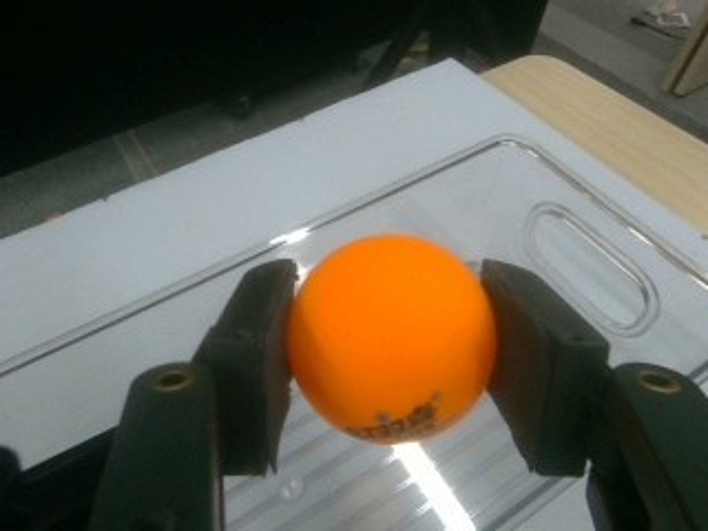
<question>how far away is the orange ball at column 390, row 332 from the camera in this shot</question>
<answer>7.8 centimetres</answer>
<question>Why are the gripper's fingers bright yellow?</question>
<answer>They aren't yellow; they're dark, nearly black.</answer>
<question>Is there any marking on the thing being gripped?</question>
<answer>Yes, it has dark printed lettering and a small logo near its lower edge.</answer>
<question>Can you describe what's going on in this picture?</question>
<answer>A dark two-fingered gripper is holding an orange ball above a clear plastic tray or lid. The clear piece lies on a white surface, with a light wood-toned surface beside it. Beyond that are a grey floor and a large dark area.</answer>
